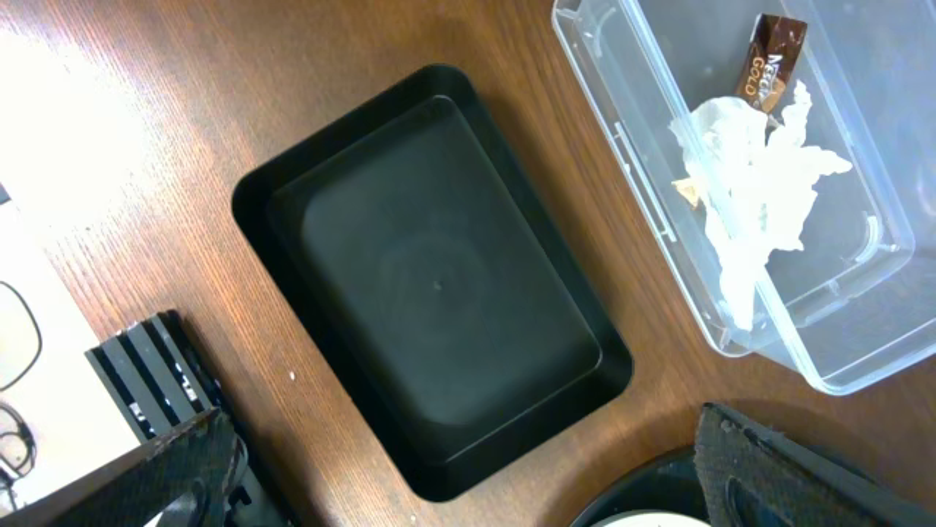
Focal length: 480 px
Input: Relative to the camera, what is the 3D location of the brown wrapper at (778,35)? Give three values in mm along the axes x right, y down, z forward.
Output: (234, -173, 355)
